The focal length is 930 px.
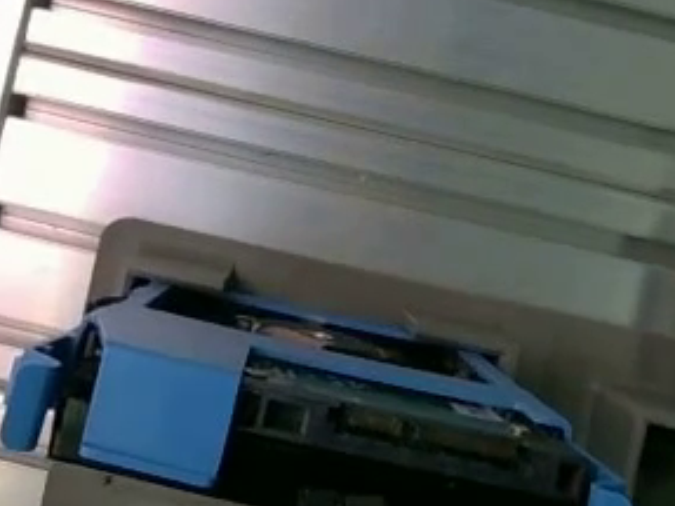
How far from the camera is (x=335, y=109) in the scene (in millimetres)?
329

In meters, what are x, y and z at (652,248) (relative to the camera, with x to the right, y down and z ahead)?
(0.112, -0.002, 0.338)

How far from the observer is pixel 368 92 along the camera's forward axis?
329mm

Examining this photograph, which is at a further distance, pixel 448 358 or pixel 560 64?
pixel 560 64

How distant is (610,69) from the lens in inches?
13.08

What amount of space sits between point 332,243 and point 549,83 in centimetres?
9.6

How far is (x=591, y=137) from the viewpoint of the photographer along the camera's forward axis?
334 millimetres

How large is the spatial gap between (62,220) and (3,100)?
0.156ft

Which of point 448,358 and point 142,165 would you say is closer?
point 448,358

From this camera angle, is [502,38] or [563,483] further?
[502,38]

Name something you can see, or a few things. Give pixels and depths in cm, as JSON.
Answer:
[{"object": "disk", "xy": [313, 398], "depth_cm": 18.1}, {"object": "grey holder", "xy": [622, 429], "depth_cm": 30.2}]

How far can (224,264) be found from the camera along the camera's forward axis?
0.320 meters

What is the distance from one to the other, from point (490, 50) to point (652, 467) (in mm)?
153

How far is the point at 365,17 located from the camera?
0.327m

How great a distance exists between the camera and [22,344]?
0.330 m

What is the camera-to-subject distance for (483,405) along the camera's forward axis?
0.209 m

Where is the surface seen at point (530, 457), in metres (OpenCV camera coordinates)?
(0.037, 0.039, 0.184)

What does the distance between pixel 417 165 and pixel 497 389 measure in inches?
4.79
